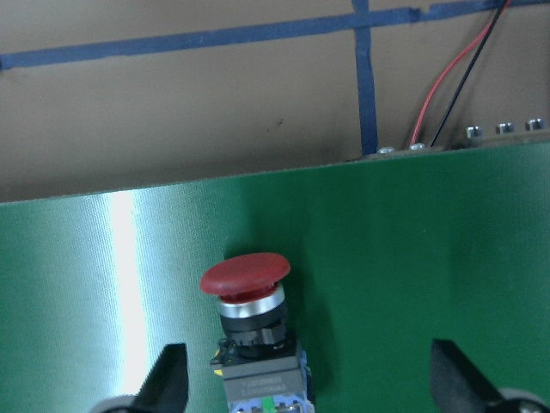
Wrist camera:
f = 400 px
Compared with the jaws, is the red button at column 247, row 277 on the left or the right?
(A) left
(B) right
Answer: A
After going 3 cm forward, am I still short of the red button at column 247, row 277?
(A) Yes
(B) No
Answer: B
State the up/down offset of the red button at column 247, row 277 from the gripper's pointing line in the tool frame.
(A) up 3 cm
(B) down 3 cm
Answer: A
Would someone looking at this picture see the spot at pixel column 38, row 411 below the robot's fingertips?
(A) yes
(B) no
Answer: A
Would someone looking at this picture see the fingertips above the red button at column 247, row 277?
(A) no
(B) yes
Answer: A
